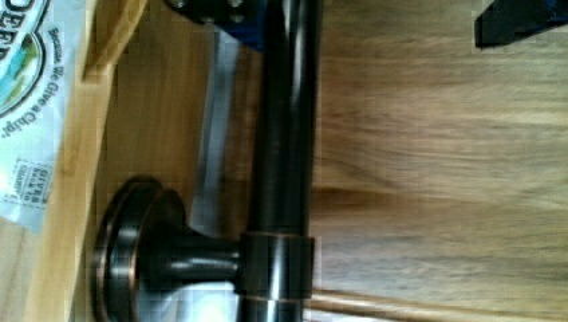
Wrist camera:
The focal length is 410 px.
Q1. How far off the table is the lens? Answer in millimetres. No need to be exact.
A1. 210 millimetres

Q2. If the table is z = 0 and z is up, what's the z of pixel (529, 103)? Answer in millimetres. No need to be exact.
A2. 0 millimetres

